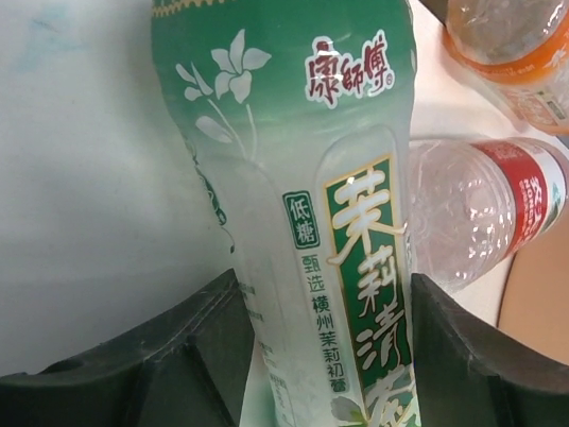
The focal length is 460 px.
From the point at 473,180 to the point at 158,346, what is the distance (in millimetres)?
134

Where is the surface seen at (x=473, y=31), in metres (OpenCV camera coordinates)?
(0.098, -0.094, 0.229)

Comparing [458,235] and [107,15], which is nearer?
[107,15]

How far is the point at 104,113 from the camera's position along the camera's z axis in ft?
0.399

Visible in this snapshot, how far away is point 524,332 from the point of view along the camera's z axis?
0.362 metres

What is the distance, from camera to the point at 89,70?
0.118 metres

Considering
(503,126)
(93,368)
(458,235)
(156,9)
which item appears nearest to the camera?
(93,368)

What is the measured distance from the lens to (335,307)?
0.112 m

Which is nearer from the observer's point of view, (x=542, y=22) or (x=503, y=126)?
(x=542, y=22)

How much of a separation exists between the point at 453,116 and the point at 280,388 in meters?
0.197

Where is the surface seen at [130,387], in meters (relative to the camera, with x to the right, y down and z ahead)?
(-0.021, 0.025, 0.067)

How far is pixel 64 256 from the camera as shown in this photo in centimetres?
11.9

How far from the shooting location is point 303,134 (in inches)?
3.68

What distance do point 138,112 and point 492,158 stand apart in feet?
0.451

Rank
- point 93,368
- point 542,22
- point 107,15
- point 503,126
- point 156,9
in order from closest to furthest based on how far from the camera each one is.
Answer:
point 93,368 < point 156,9 < point 107,15 < point 542,22 < point 503,126

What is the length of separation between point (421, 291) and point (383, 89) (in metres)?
0.053

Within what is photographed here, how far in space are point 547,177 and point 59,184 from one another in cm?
20.7

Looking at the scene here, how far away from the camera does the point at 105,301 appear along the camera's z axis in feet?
0.418

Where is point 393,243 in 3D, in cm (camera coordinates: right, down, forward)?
(2.7, 0.8, 11.2)

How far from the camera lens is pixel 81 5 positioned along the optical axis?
0.115 meters

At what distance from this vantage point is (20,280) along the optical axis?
0.370 feet

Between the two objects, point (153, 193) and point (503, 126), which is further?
point (503, 126)

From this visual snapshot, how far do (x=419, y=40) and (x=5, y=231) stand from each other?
19.7 cm
